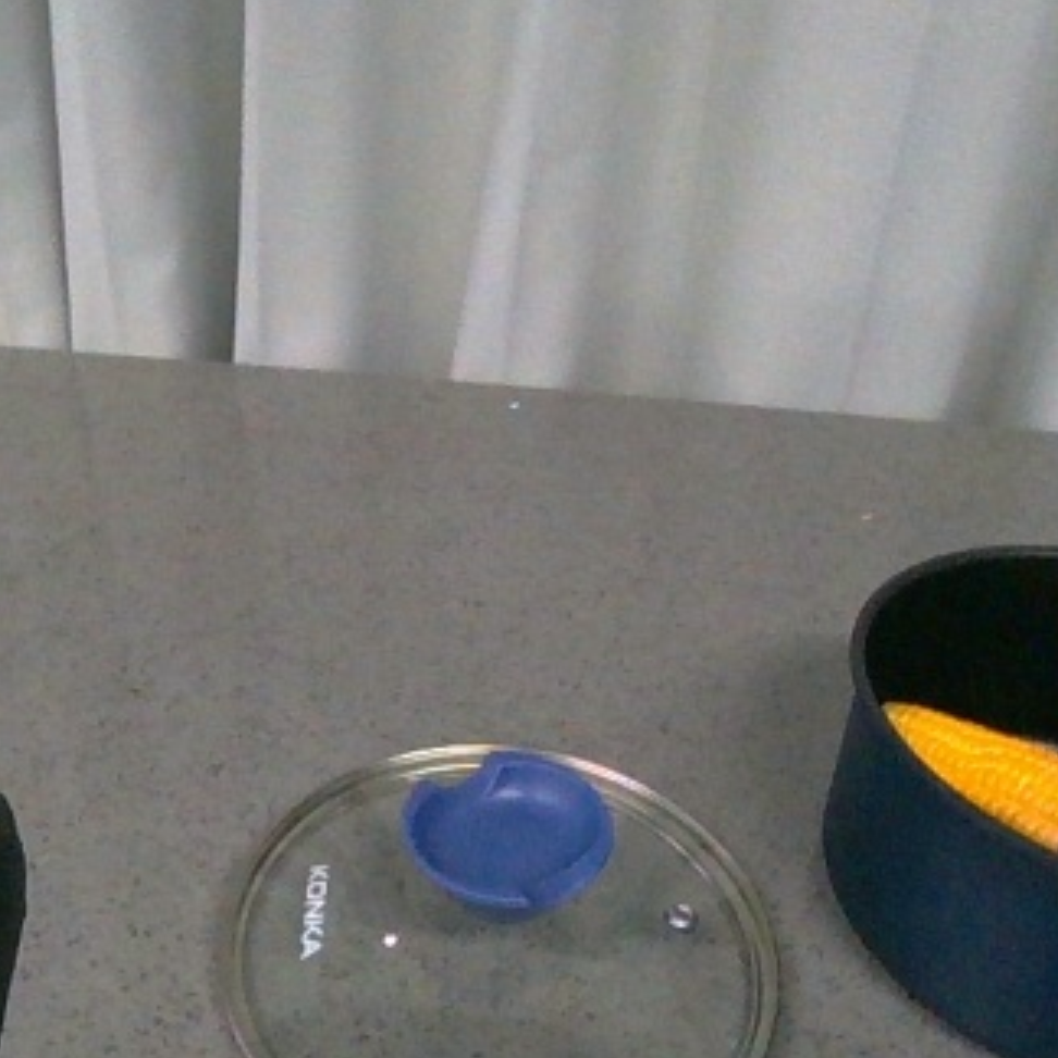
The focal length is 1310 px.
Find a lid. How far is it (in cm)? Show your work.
Position in the image: (504, 964)
Endpoints: (226, 935), (774, 1007)
Apparent size = sqrt((774 - 226)^2 + (1007 - 935)^2) = 553 px
Real size ≈ 16.6 cm
Distance = focal length * real size / apparent size = 1310 * 16.6 / 553 = 39.3 cm
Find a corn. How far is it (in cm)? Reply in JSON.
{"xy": [1020, 782], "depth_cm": 38.2}
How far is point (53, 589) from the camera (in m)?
0.575
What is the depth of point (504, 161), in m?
0.679
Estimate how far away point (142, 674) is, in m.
0.521
